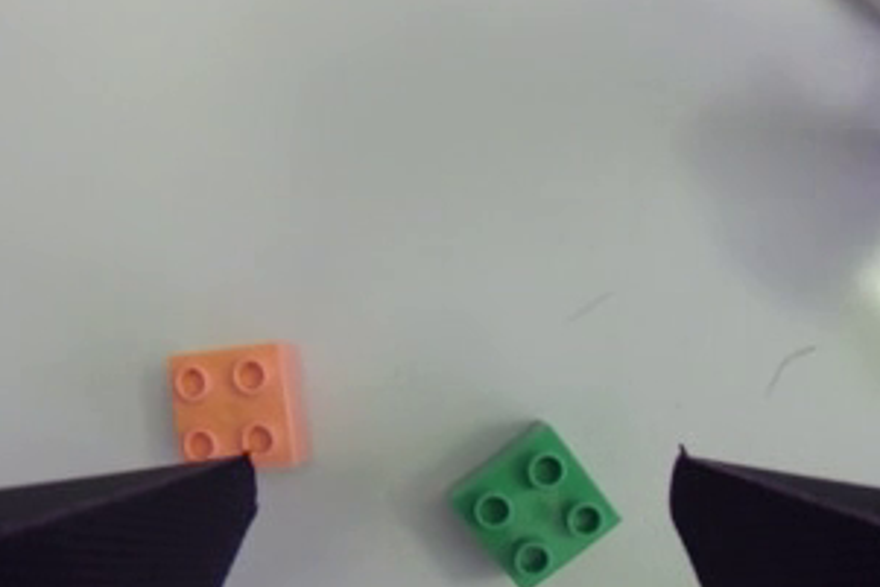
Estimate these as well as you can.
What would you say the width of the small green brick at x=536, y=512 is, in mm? about 30 millimetres
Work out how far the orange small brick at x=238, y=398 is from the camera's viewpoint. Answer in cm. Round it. about 16 centimetres
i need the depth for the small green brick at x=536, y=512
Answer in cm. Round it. about 16 centimetres
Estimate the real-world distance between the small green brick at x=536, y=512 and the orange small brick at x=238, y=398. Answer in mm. about 79 millimetres
